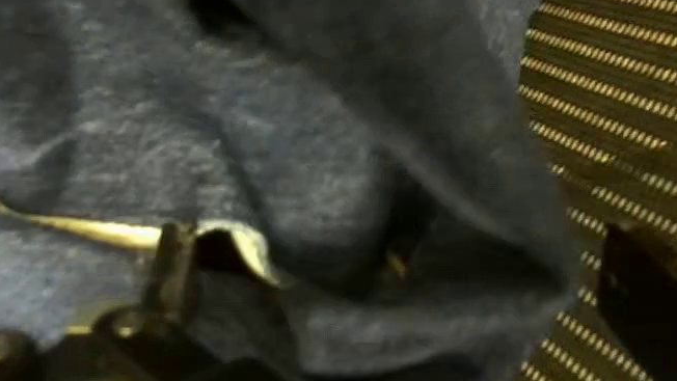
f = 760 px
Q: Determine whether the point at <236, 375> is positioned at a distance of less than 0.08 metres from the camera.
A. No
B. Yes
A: A
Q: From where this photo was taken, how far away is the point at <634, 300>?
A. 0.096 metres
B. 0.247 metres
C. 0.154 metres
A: C
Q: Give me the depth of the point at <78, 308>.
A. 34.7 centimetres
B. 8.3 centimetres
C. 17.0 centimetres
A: C
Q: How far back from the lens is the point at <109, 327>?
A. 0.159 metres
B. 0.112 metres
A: B
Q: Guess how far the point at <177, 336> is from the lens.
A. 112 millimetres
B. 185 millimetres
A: A
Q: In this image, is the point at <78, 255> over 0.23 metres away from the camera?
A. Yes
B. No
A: B
